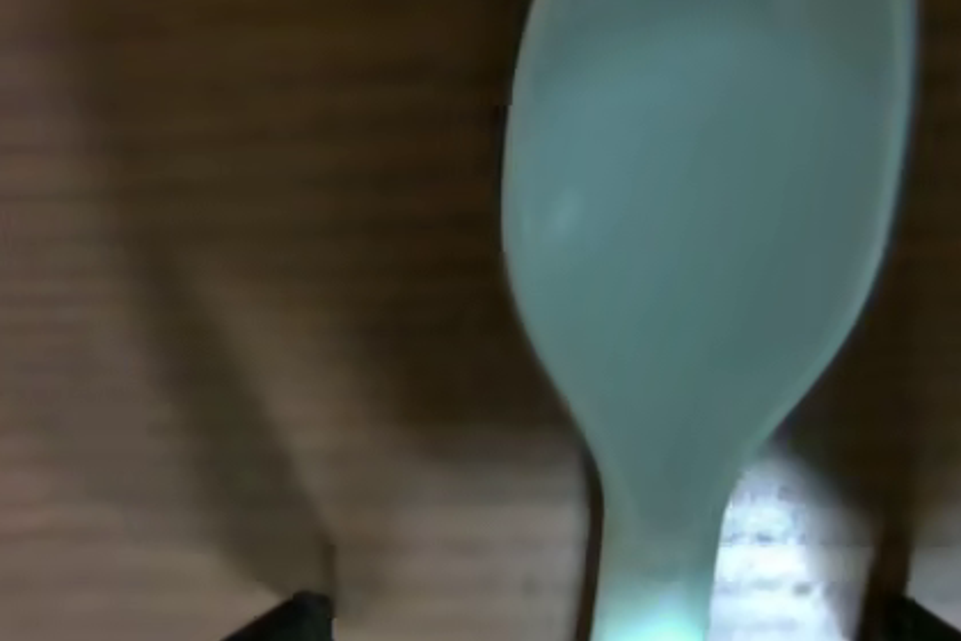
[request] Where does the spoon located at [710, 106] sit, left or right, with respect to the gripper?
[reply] Right.
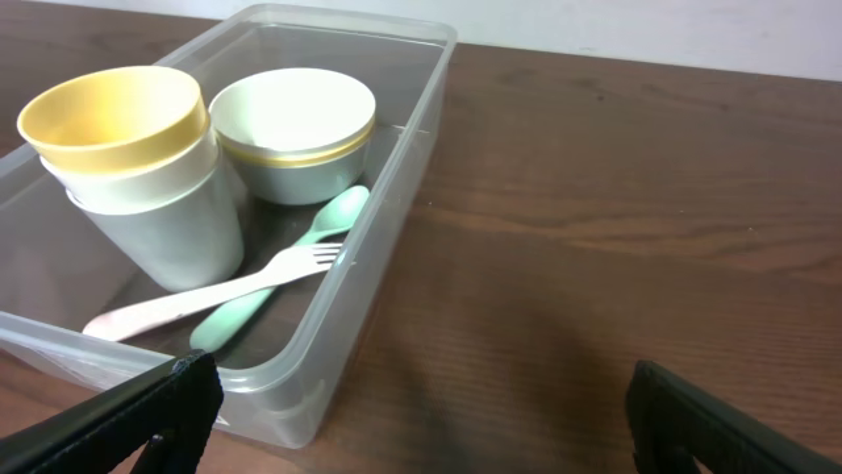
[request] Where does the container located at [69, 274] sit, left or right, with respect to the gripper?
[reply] Left.
